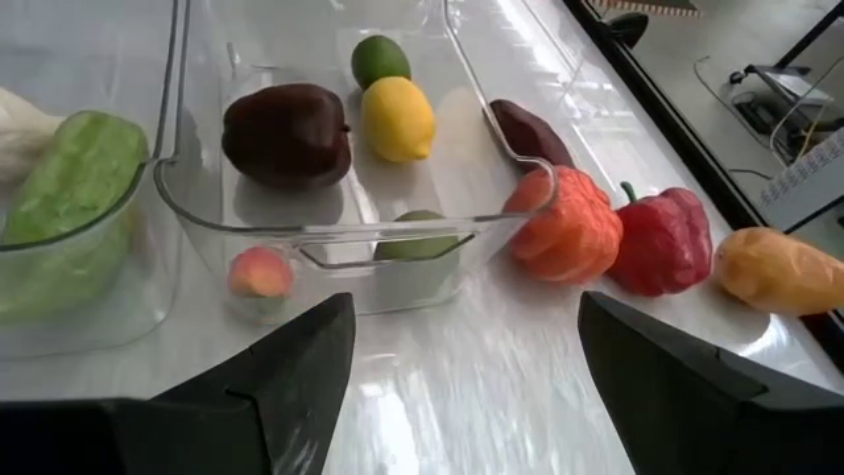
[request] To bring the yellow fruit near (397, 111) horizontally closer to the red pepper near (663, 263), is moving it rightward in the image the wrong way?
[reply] no
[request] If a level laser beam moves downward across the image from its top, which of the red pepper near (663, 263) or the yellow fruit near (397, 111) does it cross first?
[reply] the yellow fruit
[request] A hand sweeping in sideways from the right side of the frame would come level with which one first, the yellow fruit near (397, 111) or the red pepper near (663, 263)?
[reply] the red pepper
